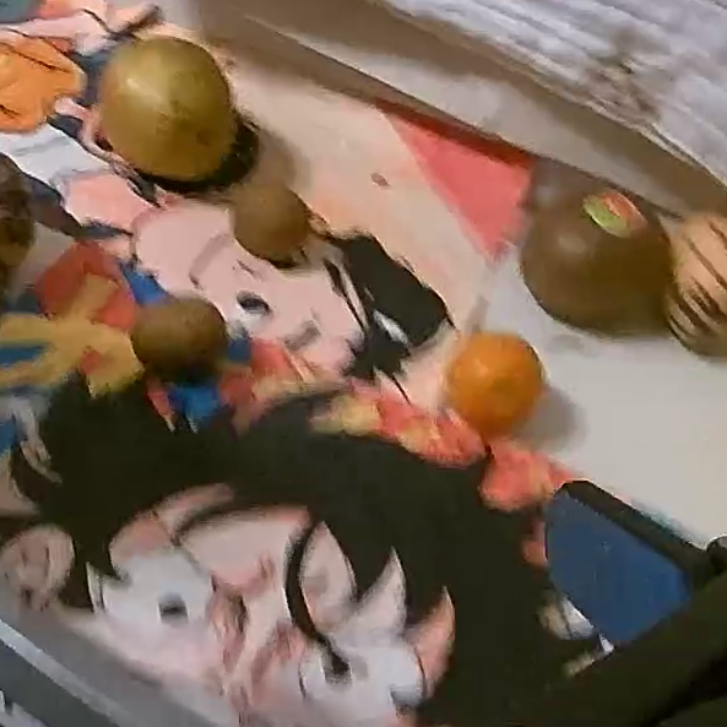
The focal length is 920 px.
With x increasing to the right across the image, is the x-coordinate of the small orange at (494, 378) less than that of the small brownish-yellow round fruit at (167, 112)?
No
Seen from the camera, does reaching the small brownish-yellow round fruit at (167, 112) from its left put the hand between the small orange at (494, 378) and the small brownish-yellow round fruit at (167, 112)?
No
Should the robot plan a narrower path for the small brownish-yellow round fruit at (167, 112) than for the small orange at (494, 378)?
No
